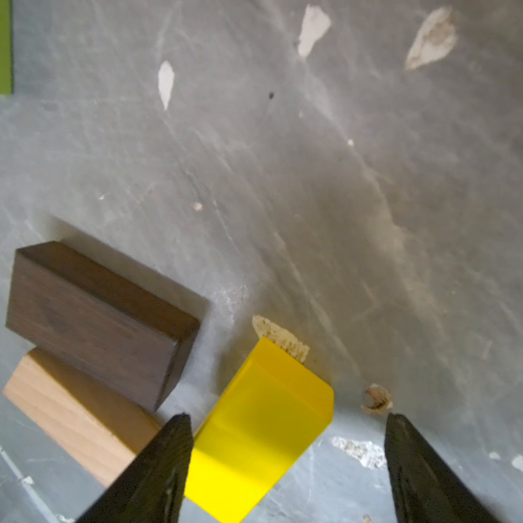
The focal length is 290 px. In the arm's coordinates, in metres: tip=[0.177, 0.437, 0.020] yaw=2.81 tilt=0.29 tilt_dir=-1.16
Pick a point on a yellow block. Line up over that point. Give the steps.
Yellow block: pixel (263, 429)
Where the gripper would land: (284, 431)
Error right in the picture ≈ -0.005 m
Error up in the picture ≈ 0.003 m
Picture right, in the arm's axes = (cos(yaw), sin(yaw)) = (cos(2.81), sin(2.81)) = (-0.946, 0.326)
Picture up, in the arm's axes = (-sin(yaw), cos(yaw)) = (-0.326, -0.946)
Move = error right * picture right + error up * picture up = -0.005 * (-0.946, 0.326) + 0.003 * (-0.326, -0.946) = (0.004, -0.004) m
Goal = tip + move = (0.177, 0.437) + (0.004, -0.004) = (0.181, 0.433) m
Length of the move = sqrt(0.004^2 + (-0.004)^2) = 0.006 m
Lined up to begin with (within 0.02 m)? 0.006 < 0.02, so yes
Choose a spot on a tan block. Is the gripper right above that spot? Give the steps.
Tan block: pixel (72, 412)
Where the gripper would land: (284, 431)
Error right in the picture ≈ -0.075 m
Error up in the picture ≈ -0.003 m
Picture right, in the arm's axes = (cos(yaw), sin(yaw)) = (cos(2.81), sin(2.81)) = (-0.946, 0.326)
Picture up, in the arm's axes = (-sin(yaw), cos(yaw)) = (-0.326, -0.946)
Move = error right * picture right + error up * picture up = -0.075 * (-0.946, 0.326) + (-0.003) * (-0.326, -0.946) = (0.072, -0.022) m
Goal = tip + move = (0.177, 0.437) + (0.072, -0.022) = (0.249, 0.415) m
Length of the move = sqrt(0.072^2 + (-0.022)^2) = 0.075 m
Lined up (within 0.02 m)? 0.075 >= 0.02, so no
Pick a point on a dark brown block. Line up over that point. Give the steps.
Dark brown block: pixel (100, 317)
Where the gripper would land: (284, 431)
Error right in the picture ≈ -0.056 m
Error up in the picture ≈ 0.035 m
Picture right, in the arm's axes = (cos(yaw), sin(yaw)) = (cos(2.81), sin(2.81)) = (-0.946, 0.326)
Picture up, in the arm's axes = (-sin(yaw), cos(yaw)) = (-0.326, -0.946)
Move = error right * picture right + error up * picture up = -0.056 * (-0.946, 0.326) + 0.035 * (-0.326, -0.946) = (0.042, -0.051) m
Goal = tip + move = (0.177, 0.437) + (0.042, -0.051) = (0.219, 0.386) m
Length of the move = sqrt(0.042^2 + (-0.051)^2) = 0.066 m
Lined up to begin with (within 0.02 m)? 0.066 >= 0.02, so no
